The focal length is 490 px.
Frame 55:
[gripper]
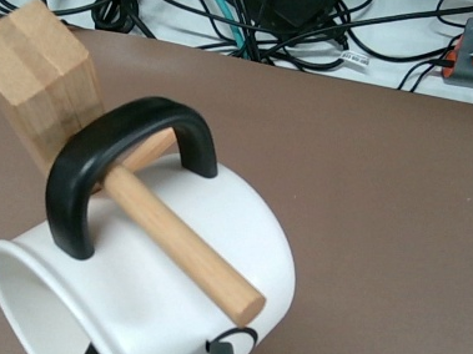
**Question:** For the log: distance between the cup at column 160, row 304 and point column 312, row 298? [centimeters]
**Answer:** A straight line from the cup at column 160, row 304 to point column 312, row 298 would be 32.6 centimeters long.

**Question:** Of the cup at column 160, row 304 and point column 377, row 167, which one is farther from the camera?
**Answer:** Between point column 377, row 167 and the cup at column 160, row 304, the greater distance from the camera belongs to point column 377, row 167.

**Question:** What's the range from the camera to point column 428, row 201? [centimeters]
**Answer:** The camera is separated from point column 428, row 201 by 50.5 centimeters.

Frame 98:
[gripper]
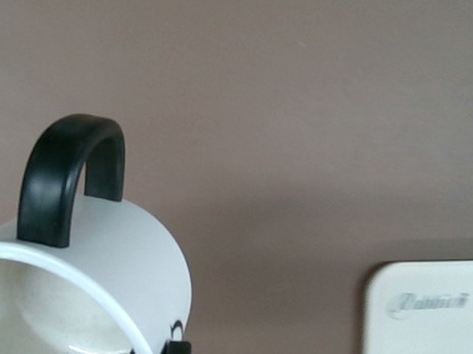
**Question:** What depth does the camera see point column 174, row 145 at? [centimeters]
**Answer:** From where the picture was taken, point column 174, row 145 is about 45.3 centimeters away.

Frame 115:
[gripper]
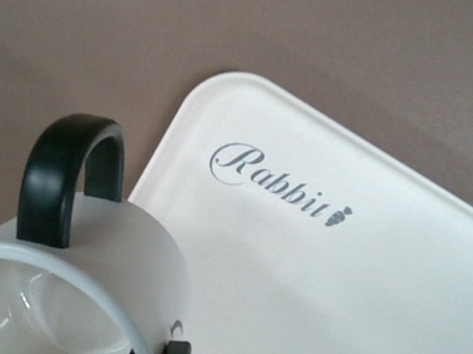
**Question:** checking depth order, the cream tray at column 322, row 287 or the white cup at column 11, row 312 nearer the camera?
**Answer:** Of the cream tray at column 322, row 287 and the white cup at column 11, row 312, the lower depth value goes to the white cup.

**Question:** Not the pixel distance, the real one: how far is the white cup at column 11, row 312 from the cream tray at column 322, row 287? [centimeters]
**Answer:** In the real scene, the white cup at column 11, row 312 and the cream tray at column 322, row 287 are separated by 18.1 centimeters, point to point.

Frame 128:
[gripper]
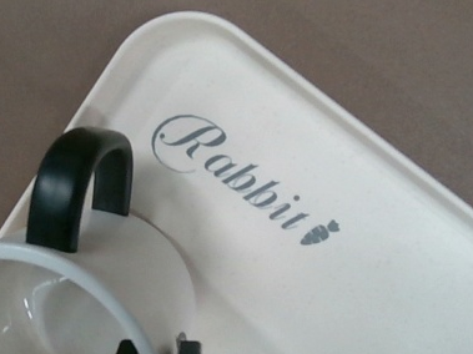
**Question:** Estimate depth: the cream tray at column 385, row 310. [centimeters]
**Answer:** Relative to the camera, the cream tray at column 385, row 310 sits at a depth of 21.0 centimeters.

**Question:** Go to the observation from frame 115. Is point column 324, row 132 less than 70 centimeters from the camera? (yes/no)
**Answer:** Yes.

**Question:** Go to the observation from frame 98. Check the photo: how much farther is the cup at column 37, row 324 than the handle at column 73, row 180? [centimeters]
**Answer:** How much farther the cup at column 37, row 324 is than the handle at column 73, row 180 from the camera: 6.0 centimeters.

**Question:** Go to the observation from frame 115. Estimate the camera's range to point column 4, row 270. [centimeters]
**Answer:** The distance from the camera to point column 4, row 270 is 18.1 centimeters.

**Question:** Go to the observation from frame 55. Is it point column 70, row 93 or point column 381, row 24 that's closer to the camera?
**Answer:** Of point column 70, row 93 and point column 381, row 24, nearest the camera position is point column 70, row 93.

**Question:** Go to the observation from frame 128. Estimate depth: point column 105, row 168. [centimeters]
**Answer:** Point column 105, row 168 lies at roughly 18.4 centimeters from the camera.

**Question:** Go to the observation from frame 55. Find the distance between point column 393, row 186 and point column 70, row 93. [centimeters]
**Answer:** Point column 393, row 186 and point column 70, row 93 are 42.9 centimeters apart.

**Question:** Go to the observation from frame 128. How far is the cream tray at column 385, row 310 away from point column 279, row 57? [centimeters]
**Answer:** The actual distance between the cream tray at column 385, row 310 and point column 279, row 57 is close to 11.5 centimeters.

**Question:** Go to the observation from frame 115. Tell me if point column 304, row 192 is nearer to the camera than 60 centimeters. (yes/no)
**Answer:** Yes.

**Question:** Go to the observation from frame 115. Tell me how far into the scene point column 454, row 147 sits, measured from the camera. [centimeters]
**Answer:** The z-distance from the camera to point column 454, row 147 is 28.3 centimeters.

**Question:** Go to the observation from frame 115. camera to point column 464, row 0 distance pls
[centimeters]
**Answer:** Point column 464, row 0 sits 26.8 centimeters from the camera.

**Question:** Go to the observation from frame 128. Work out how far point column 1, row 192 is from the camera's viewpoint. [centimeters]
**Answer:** The camera is separated from point column 1, row 192 by 21.7 centimeters.

